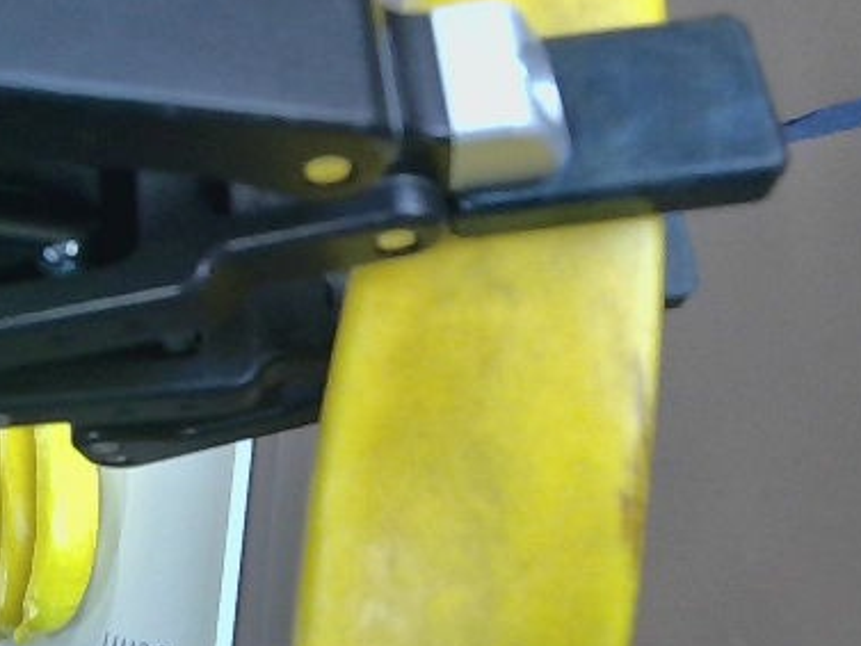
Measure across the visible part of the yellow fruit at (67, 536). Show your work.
Physical size: about 3.8 cm
Edge pixels: (36, 533), (97, 539)
Apparent size = sqrt((97 - 36)^2 + (539 - 533)^2) = 61 px
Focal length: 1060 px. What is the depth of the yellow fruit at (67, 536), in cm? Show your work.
Distance = focal length * physical size / apparent size = 1060 * 3.8 / 61 = 66.0 cm
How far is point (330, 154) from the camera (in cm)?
10.4
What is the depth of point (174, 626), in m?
0.580
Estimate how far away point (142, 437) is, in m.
0.176
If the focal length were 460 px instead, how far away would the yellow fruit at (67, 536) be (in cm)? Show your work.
Distance = focal length * physical size / apparent size = 460 * 3.8 / 61 = 28.7 cm
